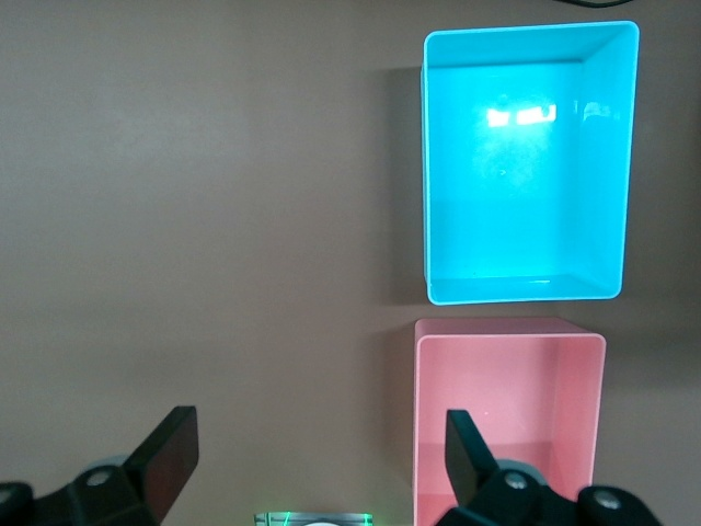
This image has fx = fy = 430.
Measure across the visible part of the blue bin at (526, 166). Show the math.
True size ≈ 32.4 cm
Edges: (529, 27), (533, 301)
Size in the image = √((533 − 529)² + (301 − 27)²) = 274 px
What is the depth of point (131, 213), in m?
0.62
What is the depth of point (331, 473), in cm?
69.2
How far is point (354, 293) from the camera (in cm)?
63.5
